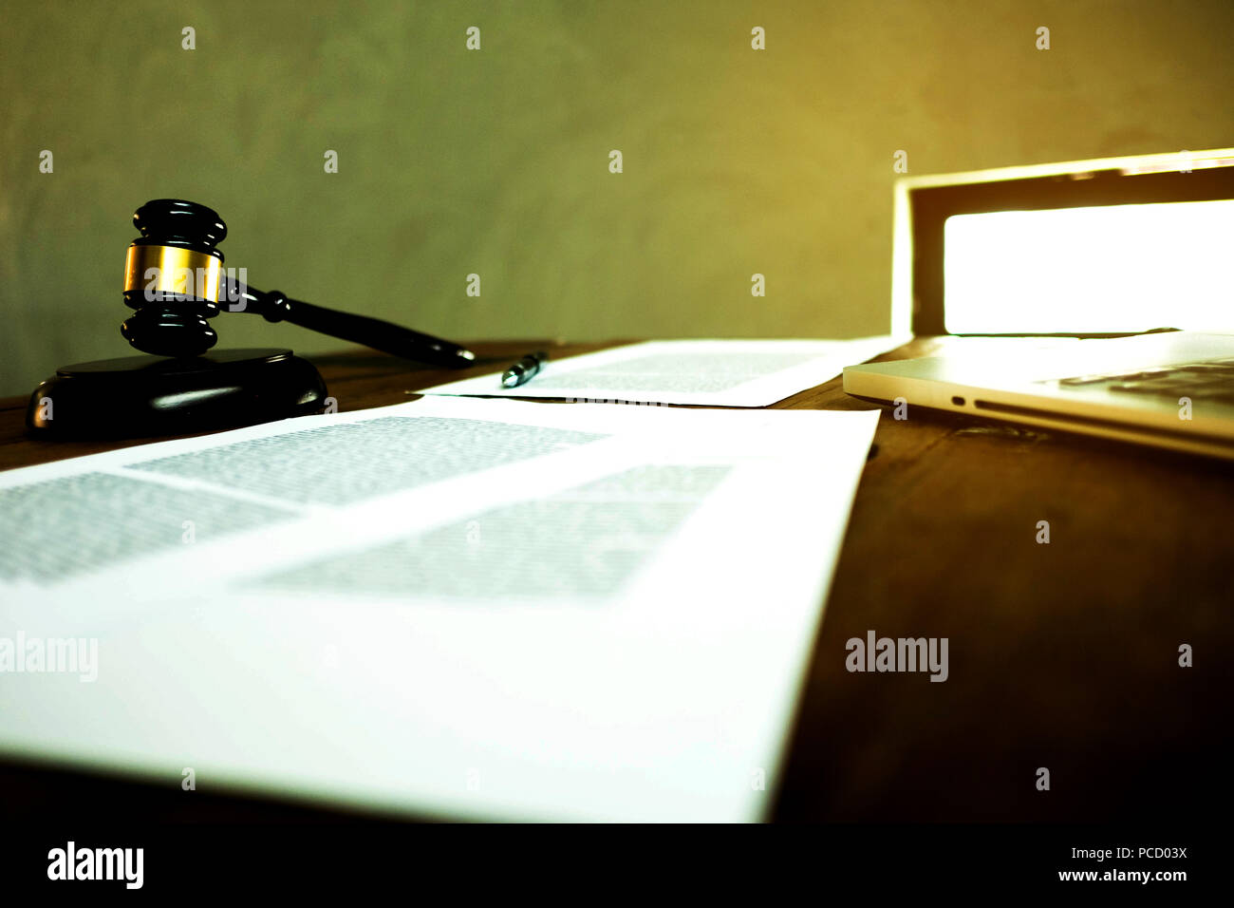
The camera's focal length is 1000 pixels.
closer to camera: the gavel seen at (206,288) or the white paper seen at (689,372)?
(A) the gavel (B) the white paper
(A)
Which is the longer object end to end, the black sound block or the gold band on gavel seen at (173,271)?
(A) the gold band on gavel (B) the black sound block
(B)
